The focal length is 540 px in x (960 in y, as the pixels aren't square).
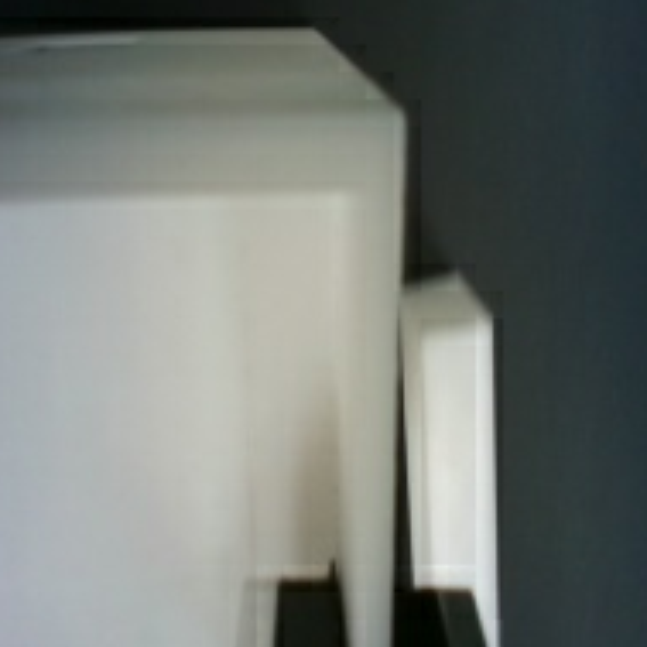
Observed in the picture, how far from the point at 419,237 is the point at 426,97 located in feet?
0.084

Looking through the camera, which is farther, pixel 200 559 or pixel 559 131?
pixel 559 131

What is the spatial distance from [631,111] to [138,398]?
0.533 ft

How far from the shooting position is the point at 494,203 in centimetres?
18.2

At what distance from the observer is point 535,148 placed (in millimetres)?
180

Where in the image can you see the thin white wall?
[388, 374]

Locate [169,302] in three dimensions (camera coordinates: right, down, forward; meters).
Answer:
(-0.039, -0.003, 0.137)

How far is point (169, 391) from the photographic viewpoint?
0.140m

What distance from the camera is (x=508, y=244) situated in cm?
18.5

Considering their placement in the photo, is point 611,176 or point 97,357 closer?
point 97,357

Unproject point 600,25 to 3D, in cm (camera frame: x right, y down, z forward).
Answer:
(8.8, -5.3, 17.5)

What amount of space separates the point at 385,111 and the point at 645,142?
3.72 inches

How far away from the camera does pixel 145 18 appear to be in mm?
160

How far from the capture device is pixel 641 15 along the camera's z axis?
0.175 meters

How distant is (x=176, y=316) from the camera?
0.137 metres

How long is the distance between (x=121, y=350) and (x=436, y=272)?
0.102 m

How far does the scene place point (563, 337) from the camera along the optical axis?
0.633ft
